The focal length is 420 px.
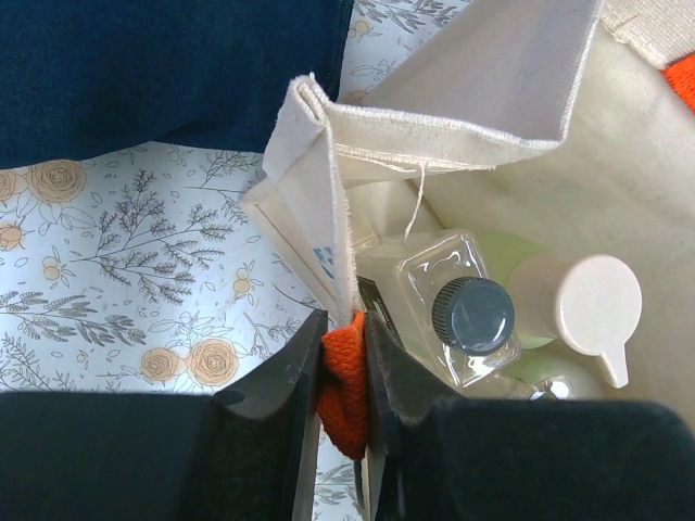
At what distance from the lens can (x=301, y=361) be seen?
0.096 m

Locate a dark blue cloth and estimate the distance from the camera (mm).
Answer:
[163,65], 252 mm

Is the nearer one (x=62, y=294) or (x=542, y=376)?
(x=542, y=376)

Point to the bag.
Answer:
(478, 98)

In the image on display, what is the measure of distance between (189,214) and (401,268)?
20.3cm

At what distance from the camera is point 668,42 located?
0.467 ft

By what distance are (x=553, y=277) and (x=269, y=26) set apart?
227mm

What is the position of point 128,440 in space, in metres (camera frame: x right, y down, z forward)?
(-0.017, 0.013, 0.031)

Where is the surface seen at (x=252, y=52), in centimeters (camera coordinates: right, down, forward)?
(-6.2, -13.6, 26.5)

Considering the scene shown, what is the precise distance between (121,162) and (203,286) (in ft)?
0.367

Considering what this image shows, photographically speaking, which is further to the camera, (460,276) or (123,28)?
(123,28)

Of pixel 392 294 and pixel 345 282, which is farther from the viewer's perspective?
pixel 392 294

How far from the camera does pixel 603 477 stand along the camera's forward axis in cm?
3.0

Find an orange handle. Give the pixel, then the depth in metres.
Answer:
(345, 382), 0.110 metres

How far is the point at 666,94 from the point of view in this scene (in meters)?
0.159

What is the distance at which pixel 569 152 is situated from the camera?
0.209 metres

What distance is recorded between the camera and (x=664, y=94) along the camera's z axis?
0.160 m

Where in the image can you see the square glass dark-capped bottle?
[470, 316]

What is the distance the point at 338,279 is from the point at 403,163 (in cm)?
3.9

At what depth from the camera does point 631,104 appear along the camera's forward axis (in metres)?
0.168

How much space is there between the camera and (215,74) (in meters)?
0.265
